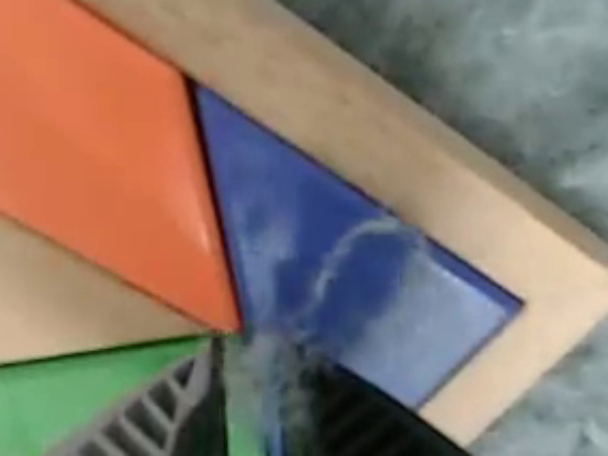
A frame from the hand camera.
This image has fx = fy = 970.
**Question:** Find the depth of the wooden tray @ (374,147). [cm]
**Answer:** 10.3

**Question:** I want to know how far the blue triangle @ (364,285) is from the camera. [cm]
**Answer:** 11.4

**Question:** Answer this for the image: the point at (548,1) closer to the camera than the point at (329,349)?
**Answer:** yes

